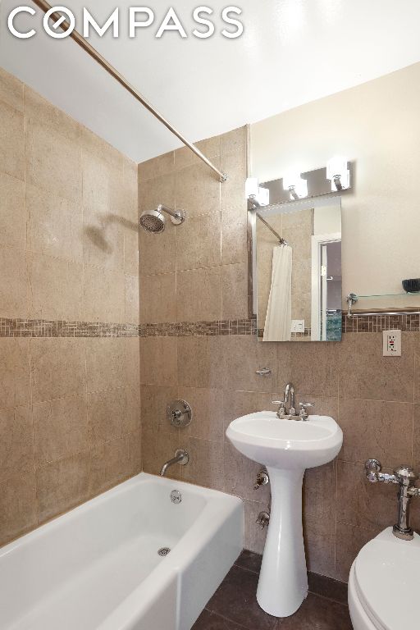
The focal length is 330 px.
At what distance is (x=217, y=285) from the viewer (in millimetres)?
1890

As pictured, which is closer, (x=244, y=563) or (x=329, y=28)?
(x=329, y=28)

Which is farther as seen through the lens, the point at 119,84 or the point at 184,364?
the point at 184,364

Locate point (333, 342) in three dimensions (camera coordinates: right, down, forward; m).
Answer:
(0.60, 0.13, 1.58)

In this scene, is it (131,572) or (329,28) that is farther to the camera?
(131,572)

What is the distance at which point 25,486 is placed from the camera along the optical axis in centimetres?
147

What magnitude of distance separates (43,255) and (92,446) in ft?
3.48

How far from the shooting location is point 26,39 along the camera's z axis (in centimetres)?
131

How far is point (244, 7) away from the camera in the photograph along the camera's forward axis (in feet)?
3.96

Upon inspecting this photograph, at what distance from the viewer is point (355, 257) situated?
1.56 metres

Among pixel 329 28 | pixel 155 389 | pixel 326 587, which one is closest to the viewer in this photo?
pixel 329 28

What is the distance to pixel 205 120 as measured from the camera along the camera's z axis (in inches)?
70.9

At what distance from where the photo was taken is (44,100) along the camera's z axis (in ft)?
5.30

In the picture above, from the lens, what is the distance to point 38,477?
1530mm

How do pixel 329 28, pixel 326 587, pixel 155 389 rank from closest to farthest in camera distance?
pixel 329 28 → pixel 326 587 → pixel 155 389

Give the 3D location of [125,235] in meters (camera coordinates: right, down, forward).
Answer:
(-0.55, -0.52, 2.12)

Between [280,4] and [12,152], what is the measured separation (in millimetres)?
1249

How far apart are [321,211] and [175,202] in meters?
0.90

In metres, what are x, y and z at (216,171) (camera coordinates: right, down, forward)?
(0.03, -0.81, 1.83)

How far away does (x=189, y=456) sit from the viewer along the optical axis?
6.47ft

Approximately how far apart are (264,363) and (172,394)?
2.13 feet

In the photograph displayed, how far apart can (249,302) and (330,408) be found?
67 cm

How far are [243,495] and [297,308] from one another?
3.52 feet
